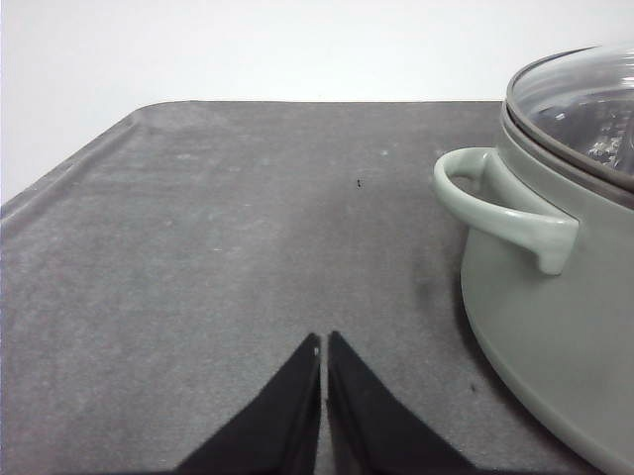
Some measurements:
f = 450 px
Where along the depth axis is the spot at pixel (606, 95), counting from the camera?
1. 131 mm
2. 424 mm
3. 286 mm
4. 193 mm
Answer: 3
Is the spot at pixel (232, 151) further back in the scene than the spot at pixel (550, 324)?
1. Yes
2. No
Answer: 1
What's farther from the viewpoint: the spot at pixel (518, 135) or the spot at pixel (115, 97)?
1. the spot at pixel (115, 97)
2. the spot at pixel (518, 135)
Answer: 1
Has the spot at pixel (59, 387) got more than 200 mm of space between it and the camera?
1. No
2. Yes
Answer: 2
